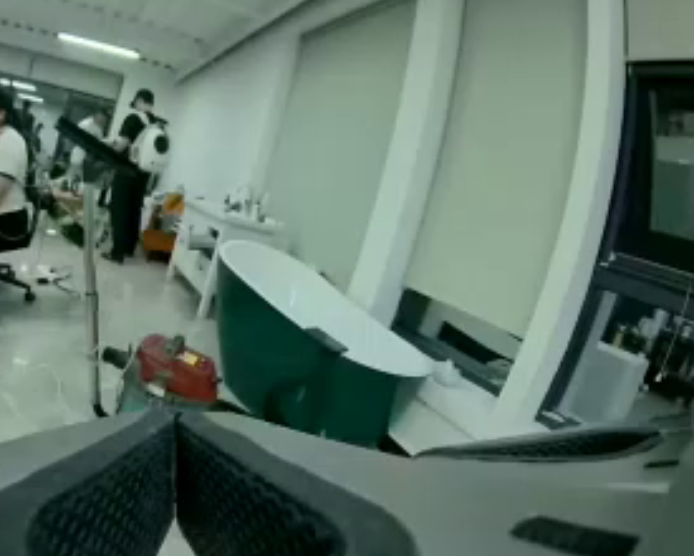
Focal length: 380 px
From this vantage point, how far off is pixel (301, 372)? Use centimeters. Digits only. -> 160.3
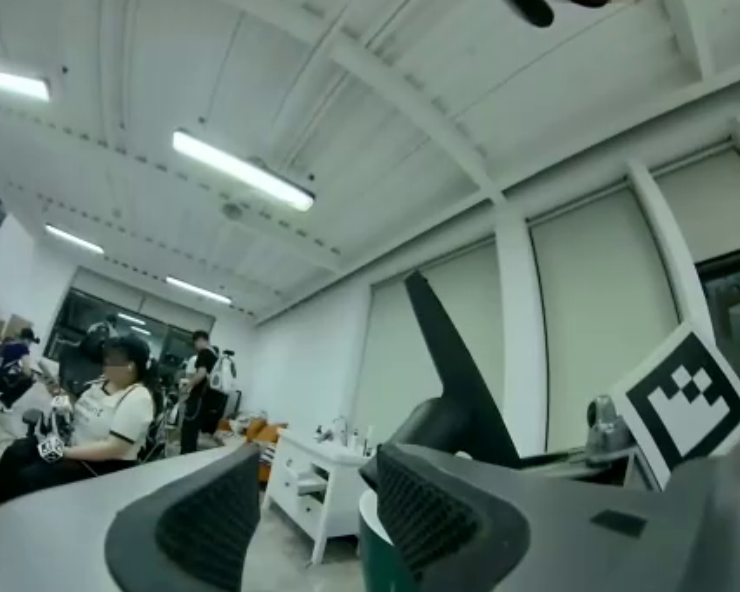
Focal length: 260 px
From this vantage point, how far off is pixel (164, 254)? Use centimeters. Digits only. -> 363.4
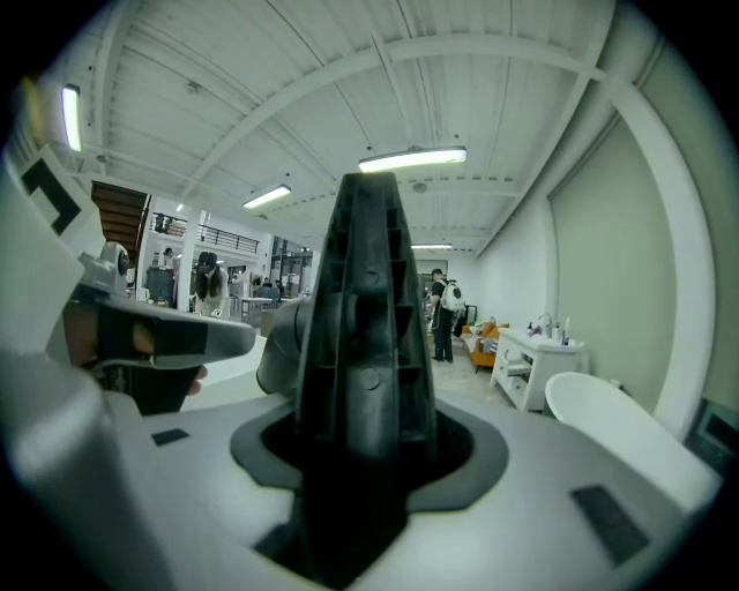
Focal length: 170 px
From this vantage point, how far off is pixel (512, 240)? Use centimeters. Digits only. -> 266.1
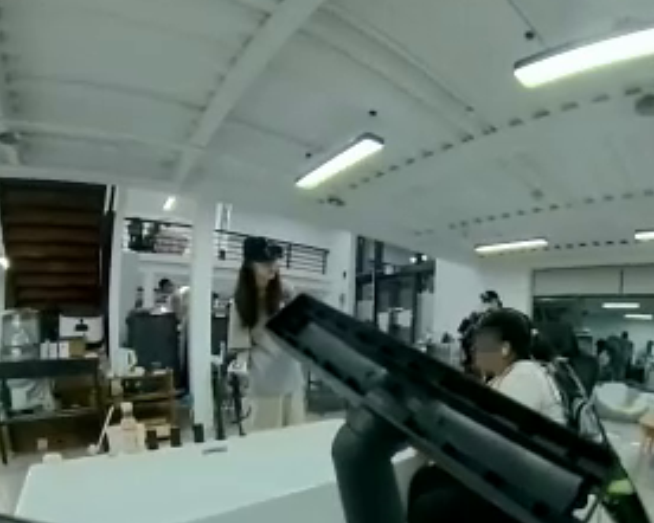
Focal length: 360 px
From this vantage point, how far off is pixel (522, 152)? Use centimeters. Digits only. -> 327.4
